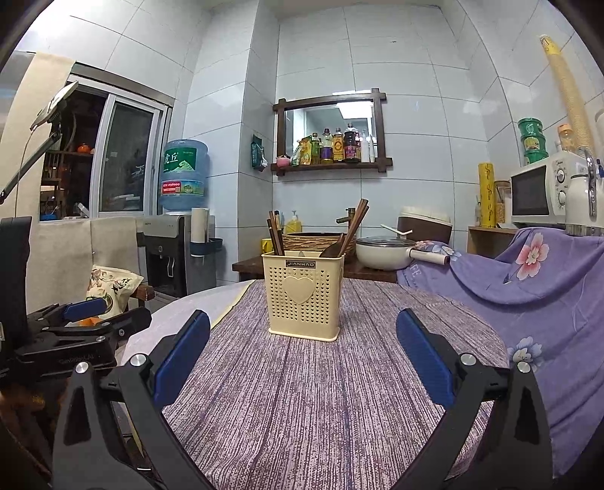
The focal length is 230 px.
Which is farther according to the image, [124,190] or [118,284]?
[124,190]

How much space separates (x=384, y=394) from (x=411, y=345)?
0.211 meters

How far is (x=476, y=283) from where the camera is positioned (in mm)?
648

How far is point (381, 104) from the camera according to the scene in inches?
48.73

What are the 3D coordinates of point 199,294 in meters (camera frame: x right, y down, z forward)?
(-0.308, 0.153, 0.637)

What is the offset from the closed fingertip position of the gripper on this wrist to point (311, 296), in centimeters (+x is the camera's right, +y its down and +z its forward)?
(1.6, 5.5, 26.5)

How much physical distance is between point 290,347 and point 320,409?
159 mm

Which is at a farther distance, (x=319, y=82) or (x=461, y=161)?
(x=319, y=82)

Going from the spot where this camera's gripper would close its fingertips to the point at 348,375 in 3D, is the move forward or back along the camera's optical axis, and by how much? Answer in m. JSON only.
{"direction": "forward", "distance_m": 0.156}

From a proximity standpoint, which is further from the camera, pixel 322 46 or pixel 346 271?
pixel 322 46

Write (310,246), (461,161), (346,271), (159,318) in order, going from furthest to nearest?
(461,161) → (310,246) → (346,271) → (159,318)

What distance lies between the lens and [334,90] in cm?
134.9

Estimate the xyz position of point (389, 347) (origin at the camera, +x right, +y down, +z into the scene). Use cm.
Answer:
(15.2, 18.1, 35.4)

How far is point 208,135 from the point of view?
1.229 meters

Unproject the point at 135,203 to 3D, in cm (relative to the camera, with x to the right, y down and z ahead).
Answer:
(-97.6, -23.2, 109.7)

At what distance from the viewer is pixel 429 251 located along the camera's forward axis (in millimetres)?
843

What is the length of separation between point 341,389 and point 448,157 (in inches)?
56.58

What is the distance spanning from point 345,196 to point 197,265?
0.940m

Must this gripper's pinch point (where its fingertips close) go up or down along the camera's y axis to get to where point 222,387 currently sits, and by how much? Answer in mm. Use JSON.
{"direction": "down", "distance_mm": 156}

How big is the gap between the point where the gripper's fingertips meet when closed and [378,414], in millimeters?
194

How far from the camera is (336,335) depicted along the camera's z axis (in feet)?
1.331

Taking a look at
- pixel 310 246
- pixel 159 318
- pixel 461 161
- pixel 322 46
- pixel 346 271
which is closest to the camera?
pixel 159 318

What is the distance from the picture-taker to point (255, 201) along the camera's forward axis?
1.363m

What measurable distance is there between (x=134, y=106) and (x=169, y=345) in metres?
1.511

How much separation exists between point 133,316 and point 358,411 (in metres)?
0.250

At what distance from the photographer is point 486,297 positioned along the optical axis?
0.566 m

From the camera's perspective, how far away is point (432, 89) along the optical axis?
3.676 ft
